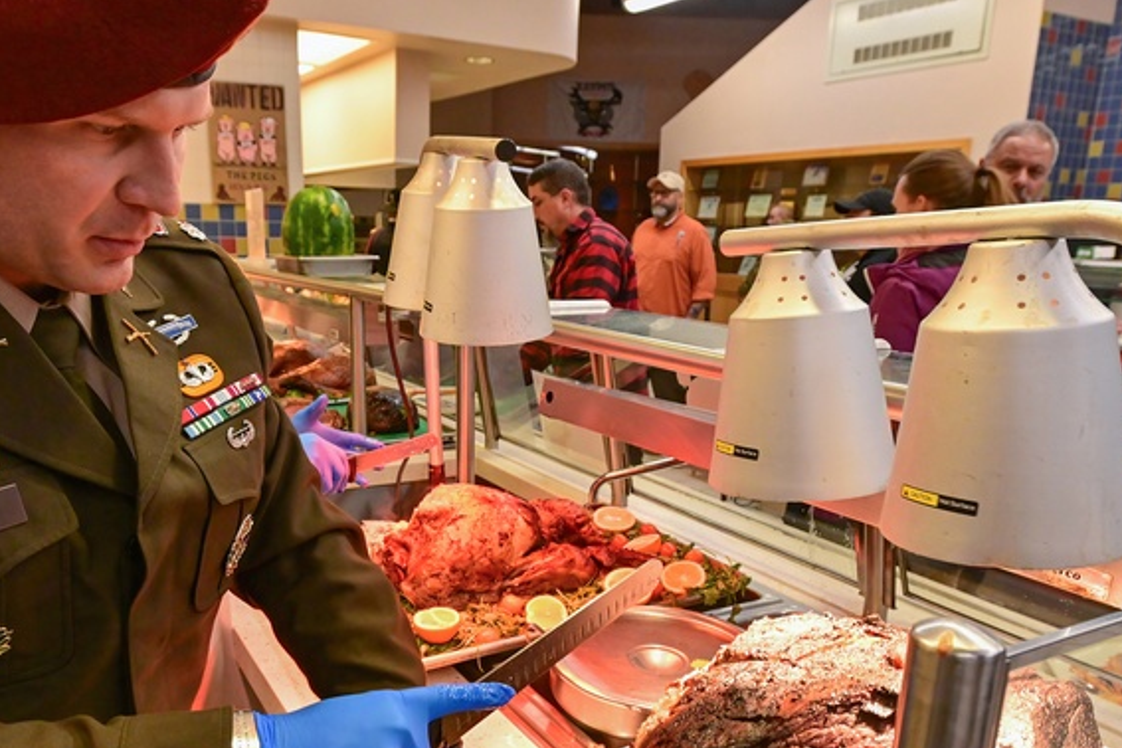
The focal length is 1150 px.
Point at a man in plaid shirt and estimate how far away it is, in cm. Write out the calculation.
Pixel: (578, 258)
Edge pixels: (568, 159), (588, 374)
Apparent span = √((588 − 568)² + (374 − 159)²) = 216 px
Real span ≈ 74.7 cm
Depth = focal length × real span ÷ apparent span = 1150 × 74.7 ÷ 216 = 397.7 cm
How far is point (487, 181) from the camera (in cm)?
160.7
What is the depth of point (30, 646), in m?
1.033
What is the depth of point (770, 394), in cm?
94.5
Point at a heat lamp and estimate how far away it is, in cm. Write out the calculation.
Pixel: (1014, 422)
Edge pixels: (1010, 564), (1022, 240)
Apparent span = √((1022 − 1010)² + (564 − 240)²) = 324 px
Real span ≈ 22.0 cm
Depth = focal length × real span ÷ apparent span = 1150 × 22.0 ÷ 324 = 78.1 cm
